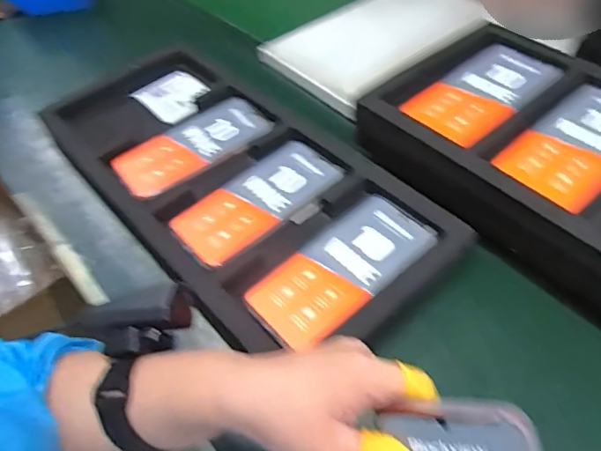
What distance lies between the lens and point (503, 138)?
0.459 meters

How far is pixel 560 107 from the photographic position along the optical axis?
482 millimetres

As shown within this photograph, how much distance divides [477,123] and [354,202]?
0.140 metres

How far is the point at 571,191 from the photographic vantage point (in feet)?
1.367

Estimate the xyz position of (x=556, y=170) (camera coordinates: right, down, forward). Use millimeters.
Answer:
(223, -48, 433)

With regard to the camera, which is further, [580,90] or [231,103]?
[231,103]

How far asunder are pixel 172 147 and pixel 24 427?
352 millimetres

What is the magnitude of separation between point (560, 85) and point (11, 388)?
541mm

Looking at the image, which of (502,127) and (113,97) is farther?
(113,97)

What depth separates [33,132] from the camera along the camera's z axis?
1.994 ft

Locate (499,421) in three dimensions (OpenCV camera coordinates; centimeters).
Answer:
(9.2, 9.1, 22.9)

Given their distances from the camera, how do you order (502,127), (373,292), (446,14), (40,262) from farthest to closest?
1. (40,262)
2. (446,14)
3. (502,127)
4. (373,292)

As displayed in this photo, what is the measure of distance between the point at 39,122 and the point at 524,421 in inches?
24.06

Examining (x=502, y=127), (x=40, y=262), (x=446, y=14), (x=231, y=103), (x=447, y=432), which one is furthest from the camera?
(x=40, y=262)

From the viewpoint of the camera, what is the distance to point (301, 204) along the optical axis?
49.9 centimetres

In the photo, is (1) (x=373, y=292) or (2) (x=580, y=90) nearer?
(1) (x=373, y=292)

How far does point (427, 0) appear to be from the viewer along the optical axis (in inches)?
29.38

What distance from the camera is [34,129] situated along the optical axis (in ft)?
1.996

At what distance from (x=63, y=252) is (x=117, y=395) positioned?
25.0 cm

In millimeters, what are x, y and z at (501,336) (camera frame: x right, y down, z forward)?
(174, 96, 427)

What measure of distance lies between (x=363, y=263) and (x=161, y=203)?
8.42 inches

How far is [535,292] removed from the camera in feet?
1.390

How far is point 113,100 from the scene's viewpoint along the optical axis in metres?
0.630
